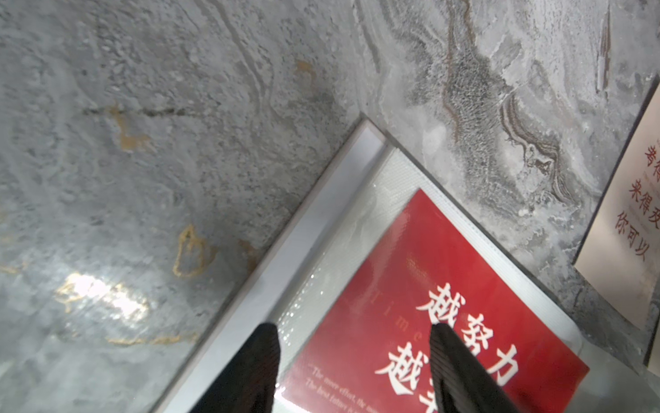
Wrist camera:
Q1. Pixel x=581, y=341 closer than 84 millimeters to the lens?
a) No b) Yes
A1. a

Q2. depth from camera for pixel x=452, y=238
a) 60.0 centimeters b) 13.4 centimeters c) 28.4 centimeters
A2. b

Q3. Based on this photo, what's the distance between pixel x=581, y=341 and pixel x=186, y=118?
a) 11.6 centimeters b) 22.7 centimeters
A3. b

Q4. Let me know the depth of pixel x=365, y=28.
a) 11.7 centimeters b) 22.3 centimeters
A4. a

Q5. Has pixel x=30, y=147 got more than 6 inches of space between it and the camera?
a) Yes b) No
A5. b

